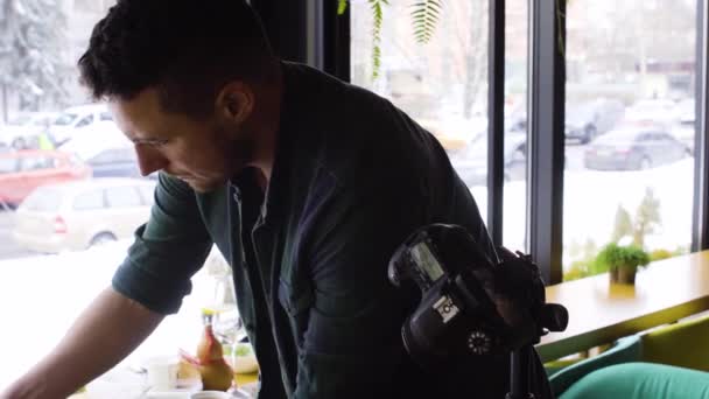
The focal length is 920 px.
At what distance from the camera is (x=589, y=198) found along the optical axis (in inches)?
151

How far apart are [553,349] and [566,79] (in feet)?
4.29

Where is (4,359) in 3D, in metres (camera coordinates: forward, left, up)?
(2.20, 0.84, -0.39)

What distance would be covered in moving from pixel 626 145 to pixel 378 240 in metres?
3.08

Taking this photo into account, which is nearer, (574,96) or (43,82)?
(43,82)

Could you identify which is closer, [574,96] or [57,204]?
[57,204]

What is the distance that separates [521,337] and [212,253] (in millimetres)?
1709

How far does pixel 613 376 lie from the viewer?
213cm

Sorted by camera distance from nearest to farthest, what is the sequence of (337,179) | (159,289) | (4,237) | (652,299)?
(337,179) < (159,289) < (4,237) < (652,299)

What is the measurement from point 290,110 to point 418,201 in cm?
24

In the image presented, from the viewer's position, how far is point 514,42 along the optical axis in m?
3.43

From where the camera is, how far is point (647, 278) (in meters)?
3.72

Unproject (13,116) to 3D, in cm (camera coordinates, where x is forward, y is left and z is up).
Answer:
(210, 78, 19)

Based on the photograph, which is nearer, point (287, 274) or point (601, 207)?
point (287, 274)

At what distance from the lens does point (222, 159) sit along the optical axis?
1.32 meters

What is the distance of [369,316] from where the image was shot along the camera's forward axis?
116 cm

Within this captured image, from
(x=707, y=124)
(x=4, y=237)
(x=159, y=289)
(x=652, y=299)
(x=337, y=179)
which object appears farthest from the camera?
(x=707, y=124)

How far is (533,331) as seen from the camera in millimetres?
886

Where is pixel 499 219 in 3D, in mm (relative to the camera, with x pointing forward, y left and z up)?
(3441, -545, -77)

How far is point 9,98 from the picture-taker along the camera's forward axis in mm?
2090

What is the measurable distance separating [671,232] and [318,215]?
140 inches

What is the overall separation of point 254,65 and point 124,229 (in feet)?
3.76

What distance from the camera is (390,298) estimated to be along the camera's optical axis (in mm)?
1162
